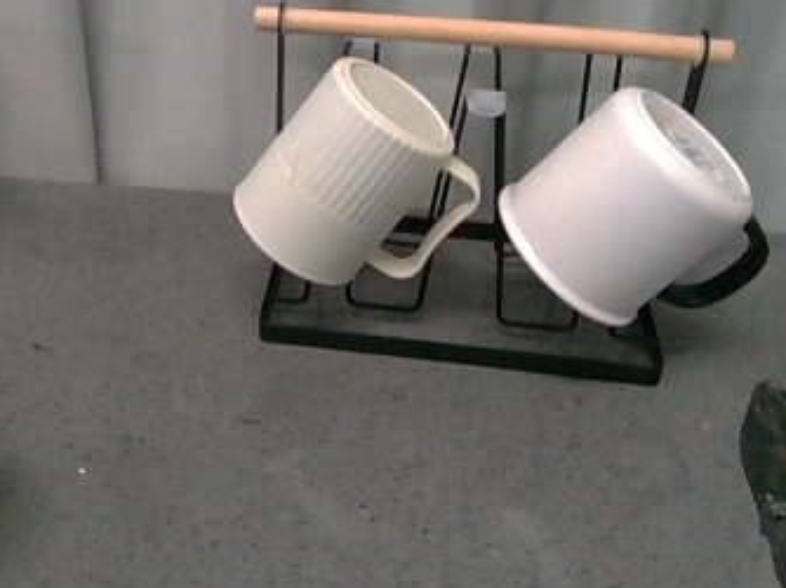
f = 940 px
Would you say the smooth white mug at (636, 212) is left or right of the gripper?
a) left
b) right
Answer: b
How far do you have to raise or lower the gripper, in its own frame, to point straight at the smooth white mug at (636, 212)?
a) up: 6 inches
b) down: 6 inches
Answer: b
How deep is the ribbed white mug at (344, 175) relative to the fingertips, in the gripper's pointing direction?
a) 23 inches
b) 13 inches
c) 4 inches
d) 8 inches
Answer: b
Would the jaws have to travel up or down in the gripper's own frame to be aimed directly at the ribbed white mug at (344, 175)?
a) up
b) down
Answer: b
